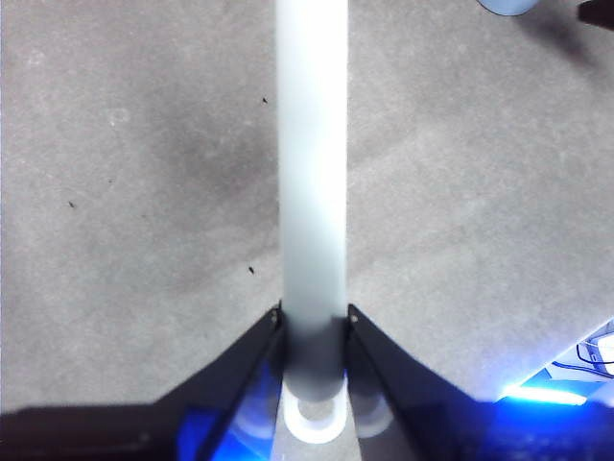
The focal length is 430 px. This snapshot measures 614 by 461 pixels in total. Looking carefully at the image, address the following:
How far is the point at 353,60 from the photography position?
1.057 ft

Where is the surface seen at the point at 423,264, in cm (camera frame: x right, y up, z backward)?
(7.3, -2.3, -29.4)

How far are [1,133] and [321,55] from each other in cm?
28.4

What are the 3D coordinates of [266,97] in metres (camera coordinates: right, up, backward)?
(-0.034, 0.095, -0.310)

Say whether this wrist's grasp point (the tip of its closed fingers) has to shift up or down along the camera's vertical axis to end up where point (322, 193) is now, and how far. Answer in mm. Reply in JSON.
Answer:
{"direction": "up", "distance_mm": 36}

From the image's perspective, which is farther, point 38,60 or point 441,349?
point 38,60

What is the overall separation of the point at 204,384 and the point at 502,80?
0.324 metres

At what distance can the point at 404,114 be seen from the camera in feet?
1.035

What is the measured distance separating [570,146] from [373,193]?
0.152 meters

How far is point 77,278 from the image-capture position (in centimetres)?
27.5

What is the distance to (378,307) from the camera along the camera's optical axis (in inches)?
11.24

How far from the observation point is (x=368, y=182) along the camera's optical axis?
0.992 feet

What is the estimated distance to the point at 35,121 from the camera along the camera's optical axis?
294 mm

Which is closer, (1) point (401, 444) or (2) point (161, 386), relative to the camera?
(1) point (401, 444)

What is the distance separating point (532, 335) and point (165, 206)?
0.845 ft

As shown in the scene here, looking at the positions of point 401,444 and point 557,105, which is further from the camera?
point 557,105

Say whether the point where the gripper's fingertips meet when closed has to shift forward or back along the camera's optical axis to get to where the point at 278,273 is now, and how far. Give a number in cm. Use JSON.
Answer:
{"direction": "forward", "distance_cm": 15.2}

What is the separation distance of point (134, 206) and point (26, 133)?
0.090 meters

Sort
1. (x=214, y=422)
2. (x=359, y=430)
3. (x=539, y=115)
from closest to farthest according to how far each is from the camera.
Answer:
(x=214, y=422) < (x=359, y=430) < (x=539, y=115)

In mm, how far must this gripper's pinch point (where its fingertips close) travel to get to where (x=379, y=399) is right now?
46

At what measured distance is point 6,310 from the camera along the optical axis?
0.268 metres

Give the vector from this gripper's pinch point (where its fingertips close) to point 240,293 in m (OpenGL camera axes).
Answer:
(-0.048, -0.013, -0.148)

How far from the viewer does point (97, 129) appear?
296mm

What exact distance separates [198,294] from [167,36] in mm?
187

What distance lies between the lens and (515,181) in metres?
0.311

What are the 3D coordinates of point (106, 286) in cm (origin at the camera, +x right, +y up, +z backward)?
(-13.0, -3.5, -27.5)

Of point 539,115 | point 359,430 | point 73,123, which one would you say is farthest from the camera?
point 539,115
